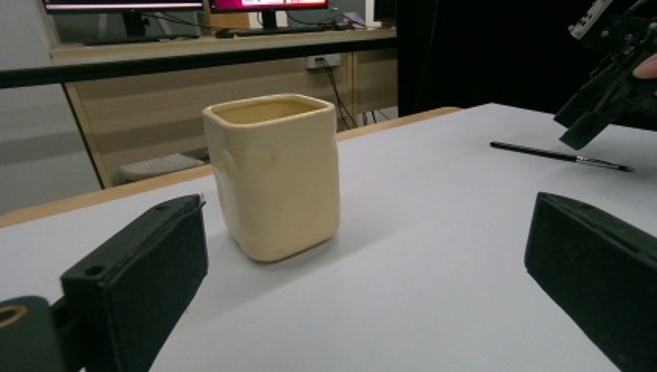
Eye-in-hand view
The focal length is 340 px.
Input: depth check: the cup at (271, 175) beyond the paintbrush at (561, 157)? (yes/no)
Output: No
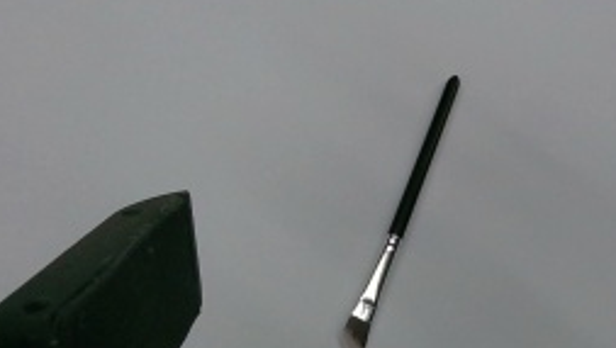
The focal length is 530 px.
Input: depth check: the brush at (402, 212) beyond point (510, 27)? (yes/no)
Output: No
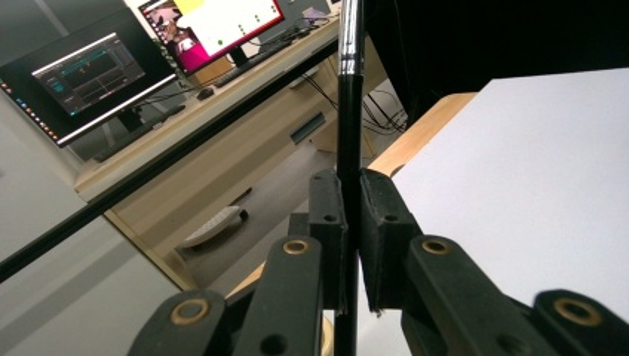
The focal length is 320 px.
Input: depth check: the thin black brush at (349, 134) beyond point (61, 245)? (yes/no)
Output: No
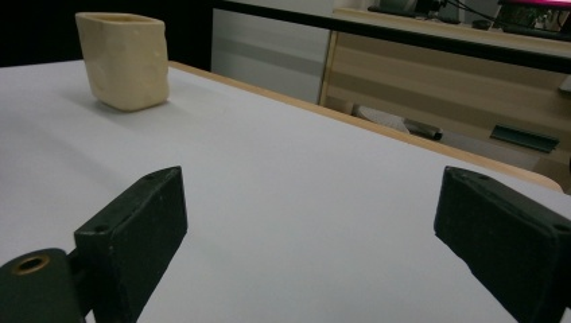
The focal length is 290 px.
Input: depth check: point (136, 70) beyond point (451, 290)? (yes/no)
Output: Yes
